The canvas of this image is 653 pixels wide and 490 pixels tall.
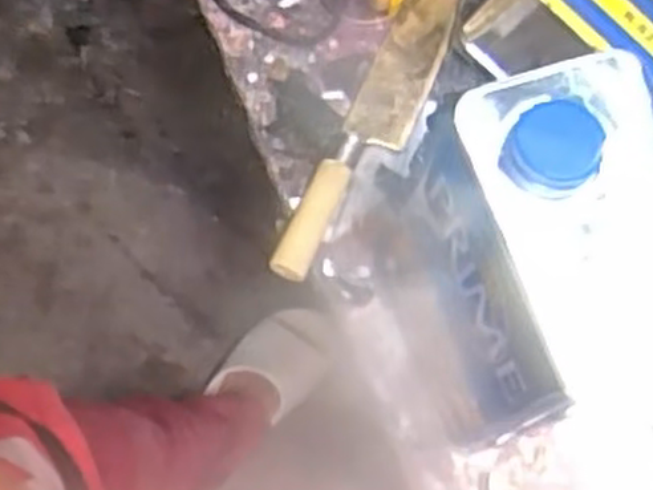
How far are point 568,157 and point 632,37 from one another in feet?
0.737

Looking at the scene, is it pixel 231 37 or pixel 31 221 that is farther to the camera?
pixel 31 221

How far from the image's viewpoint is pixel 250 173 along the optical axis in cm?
147.8

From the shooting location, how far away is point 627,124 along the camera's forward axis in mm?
693

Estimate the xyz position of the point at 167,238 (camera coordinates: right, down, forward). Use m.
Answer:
(-0.236, -0.010, 1.436)

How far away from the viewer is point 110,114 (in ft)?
4.960

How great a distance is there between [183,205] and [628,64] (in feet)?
2.881

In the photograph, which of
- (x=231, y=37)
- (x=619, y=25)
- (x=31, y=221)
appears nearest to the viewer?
(x=619, y=25)

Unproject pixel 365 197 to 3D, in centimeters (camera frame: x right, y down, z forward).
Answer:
(2.8, -3.6, 75.0)

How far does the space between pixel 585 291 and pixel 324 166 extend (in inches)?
8.13

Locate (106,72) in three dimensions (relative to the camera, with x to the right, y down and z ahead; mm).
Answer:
(-351, -275, 1536)

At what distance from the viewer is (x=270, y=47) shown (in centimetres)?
79.4

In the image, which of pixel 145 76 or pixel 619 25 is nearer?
pixel 619 25

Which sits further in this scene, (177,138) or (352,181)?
(177,138)

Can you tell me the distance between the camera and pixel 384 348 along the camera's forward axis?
733 millimetres

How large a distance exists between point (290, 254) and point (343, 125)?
0.116m

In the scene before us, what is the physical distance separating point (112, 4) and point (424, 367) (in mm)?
1079

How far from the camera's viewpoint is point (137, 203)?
145.6cm

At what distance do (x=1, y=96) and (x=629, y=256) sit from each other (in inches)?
43.55

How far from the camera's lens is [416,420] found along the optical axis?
2.306 ft

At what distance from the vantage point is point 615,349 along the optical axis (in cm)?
71.2

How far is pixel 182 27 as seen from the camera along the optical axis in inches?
62.06

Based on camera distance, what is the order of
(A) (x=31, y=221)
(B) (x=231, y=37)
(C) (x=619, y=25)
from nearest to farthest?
(C) (x=619, y=25), (B) (x=231, y=37), (A) (x=31, y=221)
